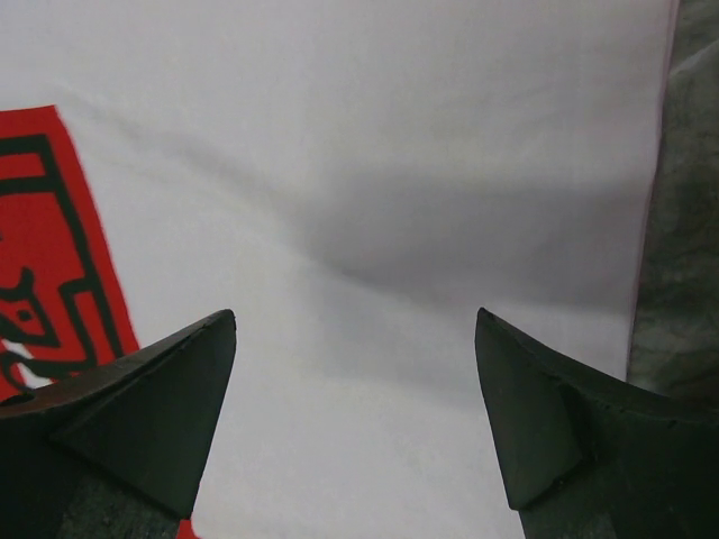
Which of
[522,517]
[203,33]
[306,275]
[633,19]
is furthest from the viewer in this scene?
[306,275]

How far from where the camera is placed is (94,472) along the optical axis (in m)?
0.074

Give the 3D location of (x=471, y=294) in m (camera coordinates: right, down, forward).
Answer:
(0.041, 0.011, 0.178)

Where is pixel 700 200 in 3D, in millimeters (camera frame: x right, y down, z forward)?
(115, -23, 151)

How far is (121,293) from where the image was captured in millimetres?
207

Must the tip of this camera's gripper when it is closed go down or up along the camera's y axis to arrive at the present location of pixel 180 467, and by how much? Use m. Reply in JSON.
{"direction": "down", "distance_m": 0.030}

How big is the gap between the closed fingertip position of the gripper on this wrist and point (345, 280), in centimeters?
3.8

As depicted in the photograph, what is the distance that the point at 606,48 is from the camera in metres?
0.138

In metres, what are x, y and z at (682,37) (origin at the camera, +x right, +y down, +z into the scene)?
(0.097, -0.071, 0.134)

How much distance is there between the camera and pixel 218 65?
0.525 feet

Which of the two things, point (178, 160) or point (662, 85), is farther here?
point (178, 160)

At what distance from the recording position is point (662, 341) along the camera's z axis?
0.172 meters

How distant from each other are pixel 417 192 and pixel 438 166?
12 millimetres

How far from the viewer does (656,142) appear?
14.6 cm

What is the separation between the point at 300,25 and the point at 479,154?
7.6 cm

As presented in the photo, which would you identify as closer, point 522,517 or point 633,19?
point 522,517

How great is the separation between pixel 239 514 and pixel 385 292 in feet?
0.565

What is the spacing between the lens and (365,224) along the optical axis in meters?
0.174

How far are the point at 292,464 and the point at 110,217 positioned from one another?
151 millimetres

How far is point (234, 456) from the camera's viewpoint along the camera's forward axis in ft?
0.776

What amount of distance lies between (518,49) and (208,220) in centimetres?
13.4

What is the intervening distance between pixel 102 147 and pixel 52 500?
0.508ft

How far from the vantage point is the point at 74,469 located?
6.9 centimetres

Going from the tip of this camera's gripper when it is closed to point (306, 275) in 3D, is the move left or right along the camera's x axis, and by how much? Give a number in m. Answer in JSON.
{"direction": "left", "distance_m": 0.021}

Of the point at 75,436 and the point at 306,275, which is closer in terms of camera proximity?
the point at 75,436

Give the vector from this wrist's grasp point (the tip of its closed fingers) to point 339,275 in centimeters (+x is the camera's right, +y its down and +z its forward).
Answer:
(-0.7, -1.5, 3.5)

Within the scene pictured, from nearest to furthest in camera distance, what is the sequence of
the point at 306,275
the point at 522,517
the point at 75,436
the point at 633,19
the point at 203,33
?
1. the point at 75,436
2. the point at 522,517
3. the point at 633,19
4. the point at 203,33
5. the point at 306,275
